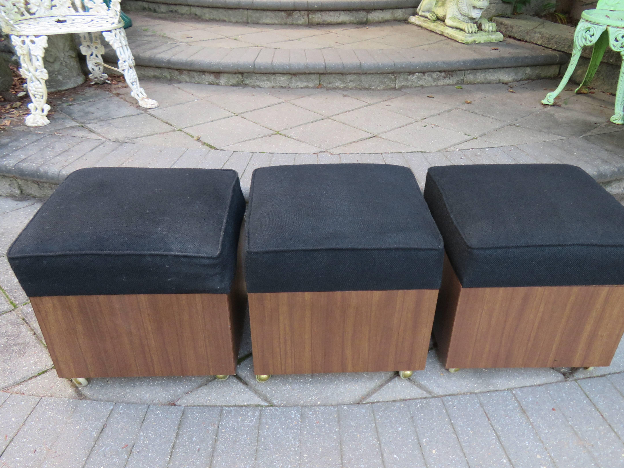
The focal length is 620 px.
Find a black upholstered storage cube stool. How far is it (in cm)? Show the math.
Pixel: (137, 271)
Edge pixels: (23, 286), (235, 257)
Apparent size = √((235 − 23)² + (286 − 257)²) = 214 px
Real size ≈ 44.7 cm
Distance from the camera = focal length × real size ÷ apparent size = 620 × 44.7 ÷ 214 = 129.5 cm
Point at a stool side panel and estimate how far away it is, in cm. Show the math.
Pixel: (137, 334)
Edge pixels: (42, 331), (234, 337)
Apparent size = √((234 − 42)² + (337 − 331)²) = 192 px
Real size ≈ 41.0 cm
Distance from the camera = focal length × real size ÷ apparent size = 620 × 41.0 ÷ 192 = 132.4 cm
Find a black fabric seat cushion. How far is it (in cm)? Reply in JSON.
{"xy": [536, 227], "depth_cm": 129.4}
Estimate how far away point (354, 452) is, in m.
1.282
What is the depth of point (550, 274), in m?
1.292
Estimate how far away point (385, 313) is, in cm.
132.7
